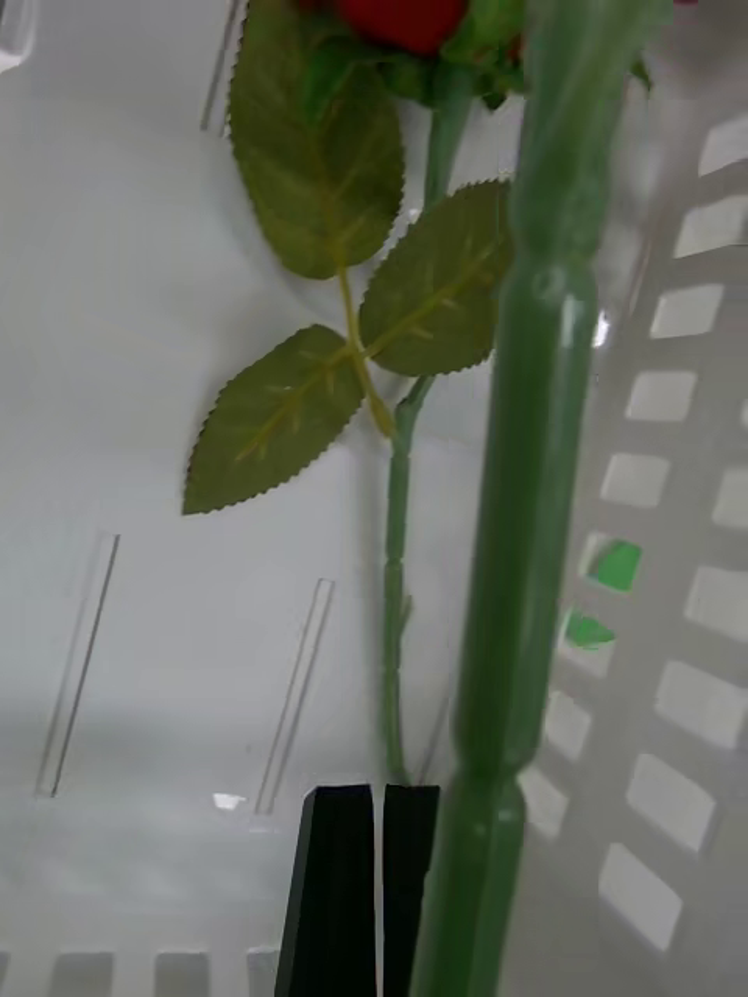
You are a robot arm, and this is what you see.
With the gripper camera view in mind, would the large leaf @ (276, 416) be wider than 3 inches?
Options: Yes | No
No
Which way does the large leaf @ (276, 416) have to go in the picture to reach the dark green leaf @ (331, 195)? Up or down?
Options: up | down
up
